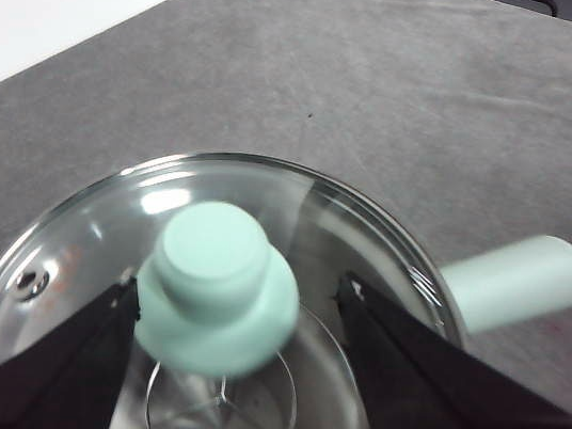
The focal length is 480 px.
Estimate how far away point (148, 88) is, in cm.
50.7
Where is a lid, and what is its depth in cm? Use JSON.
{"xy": [102, 237], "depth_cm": 19.8}
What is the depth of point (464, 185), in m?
0.40
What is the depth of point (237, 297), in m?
0.13
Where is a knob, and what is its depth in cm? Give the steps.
Position in the image: (213, 285)
Edges: (174, 369), (260, 227)
Apparent size = √((260 − 174)² + (369 − 227)²) = 166 px
Physical size ≈ 4.5 cm
Depth = focal length × physical size ÷ apparent size = 480 × 4.5 ÷ 166 = 13.0 cm
